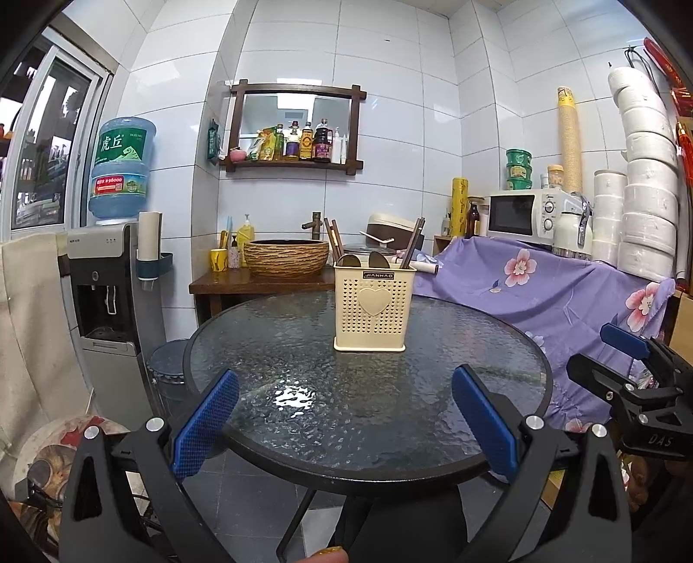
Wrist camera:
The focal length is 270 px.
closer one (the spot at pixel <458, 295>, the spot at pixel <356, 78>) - The spot at pixel <458, 295>.
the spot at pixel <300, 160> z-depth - 1.25m.
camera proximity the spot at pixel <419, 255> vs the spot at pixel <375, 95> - The spot at pixel <419, 255>.
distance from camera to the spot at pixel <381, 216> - 1.30m.
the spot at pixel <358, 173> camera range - 1.41m.
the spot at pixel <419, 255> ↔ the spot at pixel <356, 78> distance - 1.18m.
